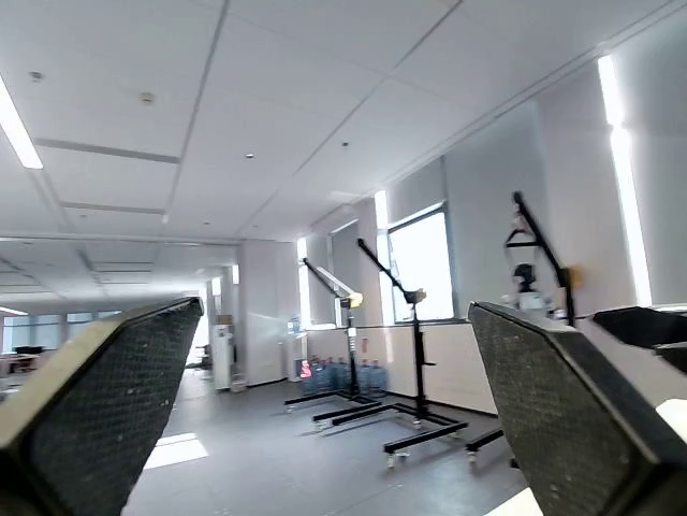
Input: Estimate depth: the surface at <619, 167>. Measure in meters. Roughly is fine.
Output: The surface at <619, 167> sits about 2.1 m away.
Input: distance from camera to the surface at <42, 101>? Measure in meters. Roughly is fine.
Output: 2.1 m, roughly.
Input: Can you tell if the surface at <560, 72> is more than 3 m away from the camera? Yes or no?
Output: no
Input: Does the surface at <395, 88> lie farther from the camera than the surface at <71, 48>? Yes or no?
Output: yes
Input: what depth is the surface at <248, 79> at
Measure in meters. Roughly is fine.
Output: I'd say 2.0 m.
